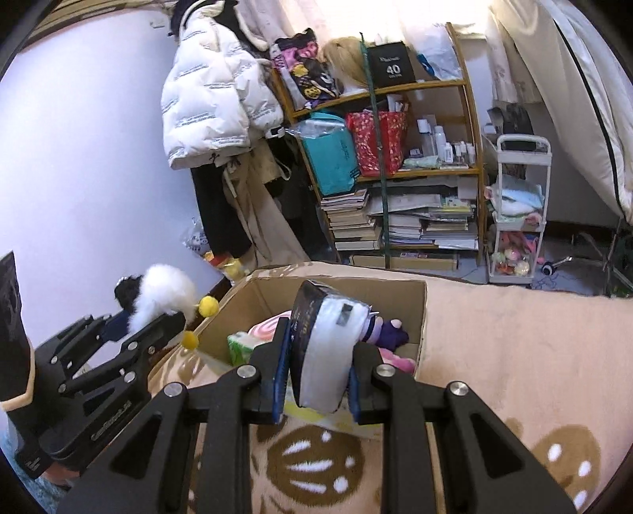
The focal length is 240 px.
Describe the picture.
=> A gripper holds a black and white object over an open cardboard box on a beige patterned blanket, with a cluttered shelf, hanging clothes and a white cart behind.
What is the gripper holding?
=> a black and white rounded object
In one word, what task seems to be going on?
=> tidying
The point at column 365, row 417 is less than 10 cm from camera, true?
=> yes
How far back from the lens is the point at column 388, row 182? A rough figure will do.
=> 92 cm or so.
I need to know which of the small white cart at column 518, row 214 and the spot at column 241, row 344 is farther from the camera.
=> The farther one is the small white cart.
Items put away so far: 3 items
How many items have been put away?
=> 3 items
